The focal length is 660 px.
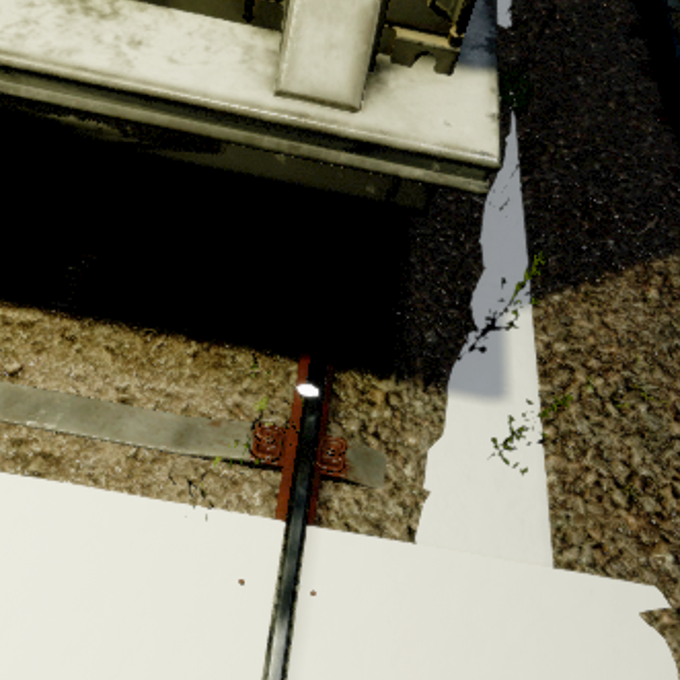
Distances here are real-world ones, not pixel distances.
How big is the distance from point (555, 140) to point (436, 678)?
154 inches

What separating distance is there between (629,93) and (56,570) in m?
5.26

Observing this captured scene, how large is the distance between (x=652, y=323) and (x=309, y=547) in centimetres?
246

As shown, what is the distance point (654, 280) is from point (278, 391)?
244 centimetres

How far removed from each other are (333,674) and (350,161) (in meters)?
1.90

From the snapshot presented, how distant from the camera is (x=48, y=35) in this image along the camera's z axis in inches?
85.1

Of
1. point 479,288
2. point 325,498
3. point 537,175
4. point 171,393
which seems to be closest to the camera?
point 325,498

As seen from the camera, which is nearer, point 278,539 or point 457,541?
point 278,539

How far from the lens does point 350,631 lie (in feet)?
8.41

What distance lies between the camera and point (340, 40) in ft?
7.09

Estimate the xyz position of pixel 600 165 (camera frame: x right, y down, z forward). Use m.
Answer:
(1.81, -1.19, 4.86)

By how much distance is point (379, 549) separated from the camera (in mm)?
2794

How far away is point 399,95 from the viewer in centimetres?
229

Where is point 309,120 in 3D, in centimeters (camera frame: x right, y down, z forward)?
(-10, -67, 213)

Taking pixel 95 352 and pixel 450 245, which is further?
pixel 450 245

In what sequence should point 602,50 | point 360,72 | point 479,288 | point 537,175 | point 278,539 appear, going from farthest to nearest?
point 602,50, point 537,175, point 479,288, point 278,539, point 360,72

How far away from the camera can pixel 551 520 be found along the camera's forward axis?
311 cm

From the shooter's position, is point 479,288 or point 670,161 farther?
point 670,161

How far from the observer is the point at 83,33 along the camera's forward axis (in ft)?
7.22

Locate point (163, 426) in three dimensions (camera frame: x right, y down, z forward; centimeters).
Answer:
(-86, 43, 310)

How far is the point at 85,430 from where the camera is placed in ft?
9.91

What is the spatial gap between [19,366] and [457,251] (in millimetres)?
2617

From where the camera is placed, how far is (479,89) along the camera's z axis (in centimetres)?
239
